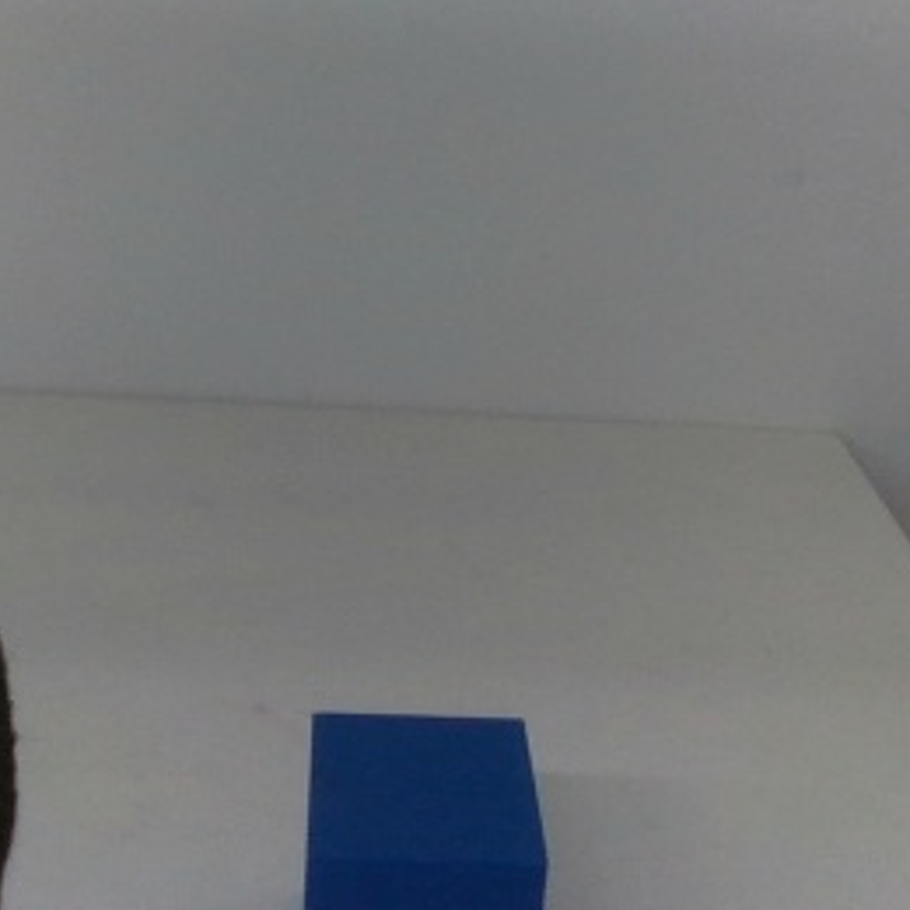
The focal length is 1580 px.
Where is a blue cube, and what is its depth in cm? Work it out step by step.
Pixel: (421, 782)
Opposite edges: (309, 812), (537, 812)
Apparent size = 537 - 309 = 228 px
Real size: about 4.9 cm
Distance = focal length * real size / apparent size = 1580 * 4.9 / 228 = 34.0 cm
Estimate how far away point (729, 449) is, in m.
0.662
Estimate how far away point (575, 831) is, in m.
0.413
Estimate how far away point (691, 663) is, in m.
0.497
